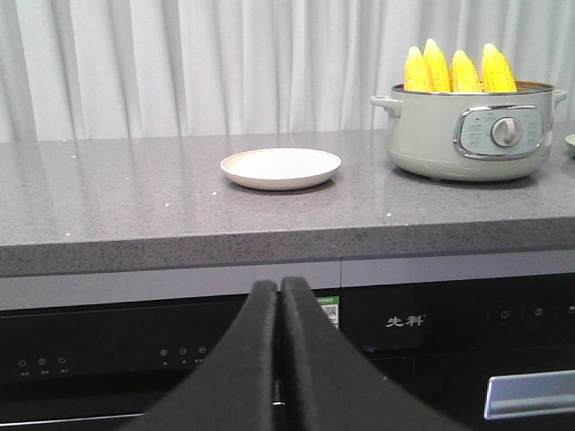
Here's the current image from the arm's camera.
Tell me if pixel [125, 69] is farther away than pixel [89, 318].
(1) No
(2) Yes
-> 2
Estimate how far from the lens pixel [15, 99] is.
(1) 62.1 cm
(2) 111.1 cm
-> 2
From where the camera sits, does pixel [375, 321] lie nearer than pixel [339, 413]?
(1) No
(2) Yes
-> 1
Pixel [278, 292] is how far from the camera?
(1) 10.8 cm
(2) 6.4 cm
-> 1
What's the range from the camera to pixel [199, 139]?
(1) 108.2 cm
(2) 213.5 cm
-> 1
